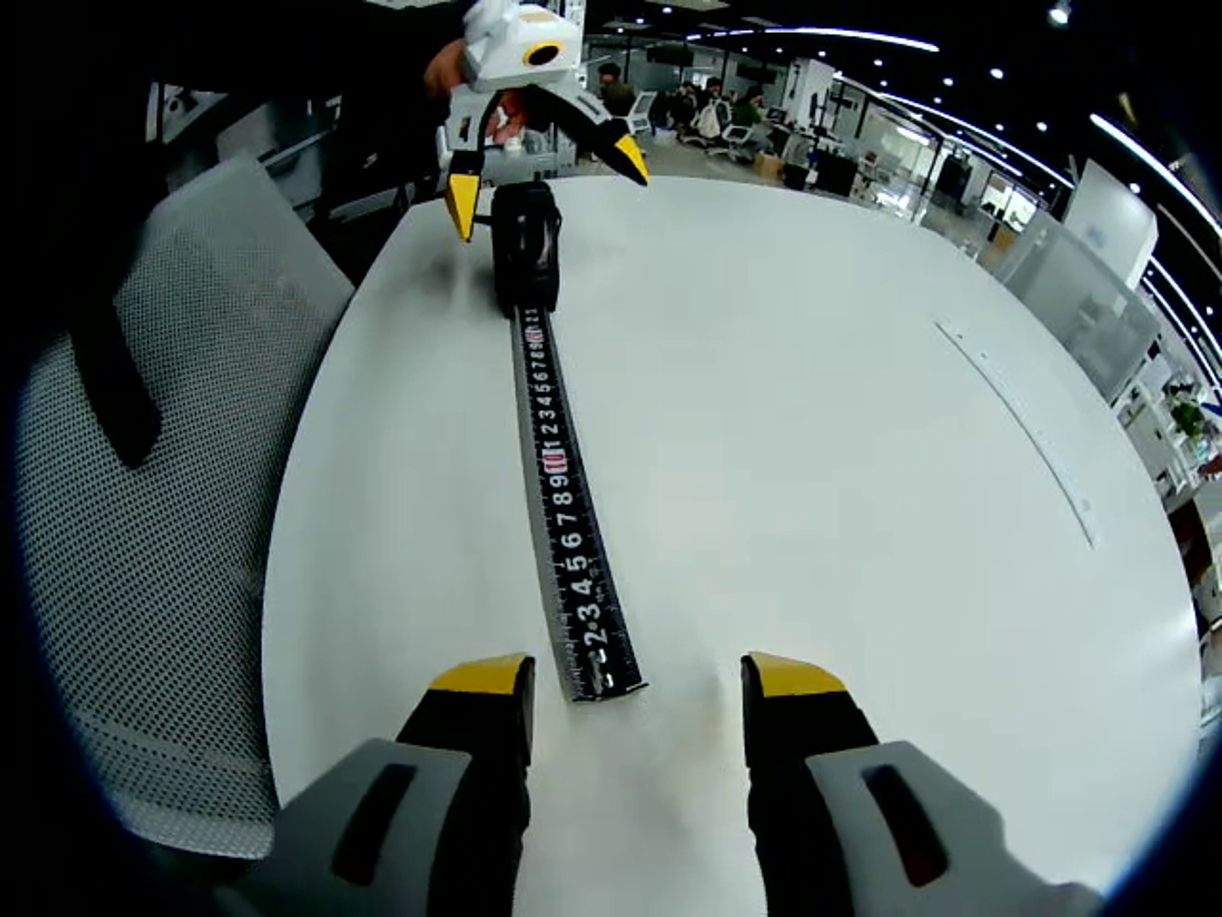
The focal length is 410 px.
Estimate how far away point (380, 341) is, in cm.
24.8
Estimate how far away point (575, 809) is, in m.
0.10
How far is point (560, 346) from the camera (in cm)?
24.5
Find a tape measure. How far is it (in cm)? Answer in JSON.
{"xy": [596, 658], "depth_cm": 12.8}
